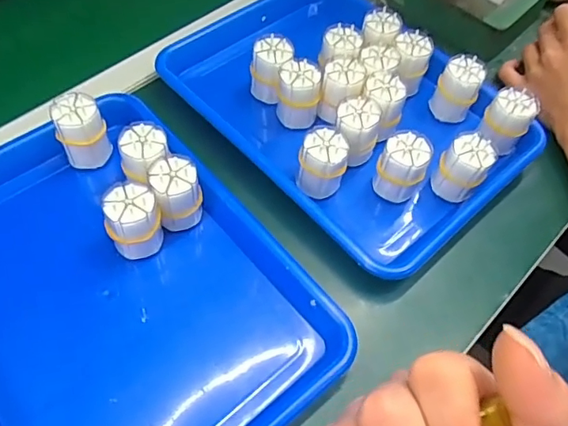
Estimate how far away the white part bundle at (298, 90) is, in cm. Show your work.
Edges: (301, 59), (296, 129)
True size ≈ 6.6 cm
Size in pixels = √((301 - 296)² + (129 - 59)²) = 70 px
Focal length ≈ 520 px
Distance = focal length × true size / size in pixels = 520 × 6.6 / 70 = 49.0 cm
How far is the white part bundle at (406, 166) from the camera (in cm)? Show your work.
Edges: (414, 131), (390, 202)
True size ≈ 6.4 cm
Size in pixels = √((414 - 390)² + (202 - 131)²) = 75 px
Distance = focal length × true size / size in pixels = 520 × 6.4 / 75 = 44.4 cm
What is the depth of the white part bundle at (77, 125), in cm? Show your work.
Edges: (70, 92), (91, 169)
True size ≈ 6.9 cm
Size in pixels = √((91 - 70)² + (169 - 92)²) = 80 px
Distance = focal length × true size / size in pixels = 520 × 6.9 / 80 = 44.9 cm
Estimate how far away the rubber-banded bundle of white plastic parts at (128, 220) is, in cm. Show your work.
Edges: (132, 182), (132, 260)
True size ≈ 6.1 cm
Size in pixels = 260 - 182 = 78 px
Distance = focal length × true size / size in pixels = 520 × 6.1 / 78 = 40.7 cm
